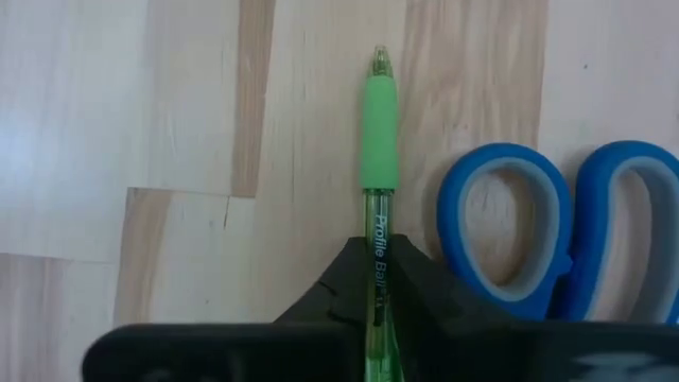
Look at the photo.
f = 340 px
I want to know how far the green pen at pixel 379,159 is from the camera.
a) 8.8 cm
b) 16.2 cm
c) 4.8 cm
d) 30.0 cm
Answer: a)
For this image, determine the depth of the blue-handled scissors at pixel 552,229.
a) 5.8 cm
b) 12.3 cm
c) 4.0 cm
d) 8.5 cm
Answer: d)
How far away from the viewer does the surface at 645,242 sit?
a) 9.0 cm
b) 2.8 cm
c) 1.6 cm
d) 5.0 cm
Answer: a)
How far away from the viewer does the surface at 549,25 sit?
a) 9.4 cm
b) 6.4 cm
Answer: a)
